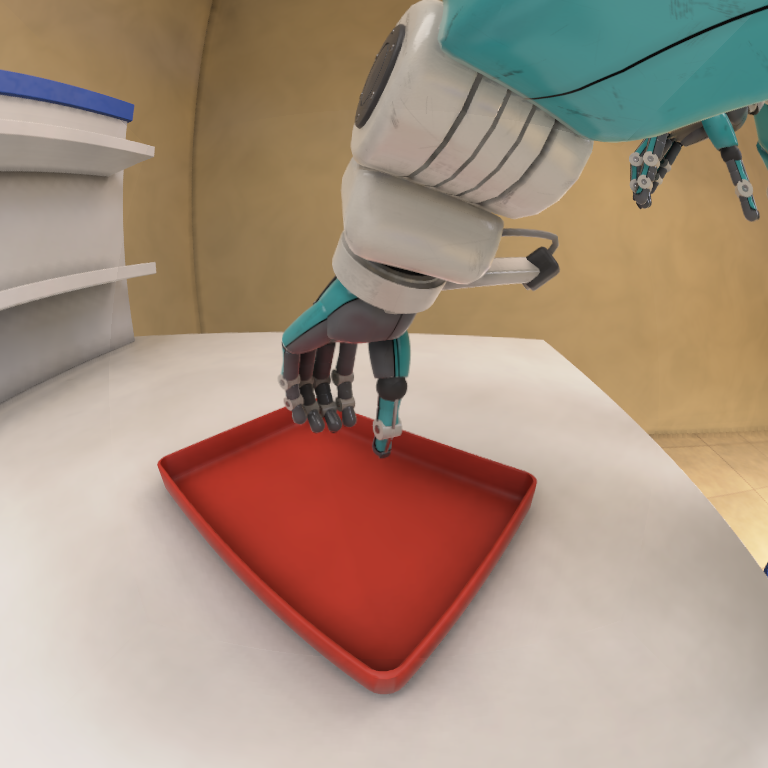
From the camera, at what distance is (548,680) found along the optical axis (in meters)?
0.10

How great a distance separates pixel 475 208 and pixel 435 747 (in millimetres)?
191

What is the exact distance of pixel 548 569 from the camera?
160 mm

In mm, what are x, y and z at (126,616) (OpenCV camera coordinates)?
(-133, 120, 118)

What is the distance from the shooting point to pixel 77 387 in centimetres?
42.7

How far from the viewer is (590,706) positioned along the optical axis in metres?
0.08

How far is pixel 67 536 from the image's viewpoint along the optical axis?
15.6 cm

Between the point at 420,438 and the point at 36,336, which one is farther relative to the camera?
the point at 36,336

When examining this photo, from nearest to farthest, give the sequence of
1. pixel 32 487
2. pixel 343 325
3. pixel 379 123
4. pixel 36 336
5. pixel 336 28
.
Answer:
pixel 379 123 → pixel 343 325 → pixel 32 487 → pixel 36 336 → pixel 336 28

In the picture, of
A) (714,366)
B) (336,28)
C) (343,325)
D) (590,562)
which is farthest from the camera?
(714,366)

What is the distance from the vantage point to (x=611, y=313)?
5.994 ft

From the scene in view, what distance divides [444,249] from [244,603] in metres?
0.18

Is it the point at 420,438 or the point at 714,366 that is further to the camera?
the point at 714,366

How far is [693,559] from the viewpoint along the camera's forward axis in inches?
5.44

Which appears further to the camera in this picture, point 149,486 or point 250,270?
point 250,270

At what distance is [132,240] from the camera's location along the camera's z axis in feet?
4.79

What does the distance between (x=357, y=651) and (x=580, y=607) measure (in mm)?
112

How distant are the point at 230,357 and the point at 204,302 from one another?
1.94m

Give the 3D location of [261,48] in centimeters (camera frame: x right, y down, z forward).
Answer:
(-81.5, -223.2, 145.7)

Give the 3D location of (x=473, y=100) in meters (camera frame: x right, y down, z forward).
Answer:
(0.021, -0.065, 0.060)

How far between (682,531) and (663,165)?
0.835 feet

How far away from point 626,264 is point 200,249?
9.031ft

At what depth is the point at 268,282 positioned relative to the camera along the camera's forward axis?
6.733ft
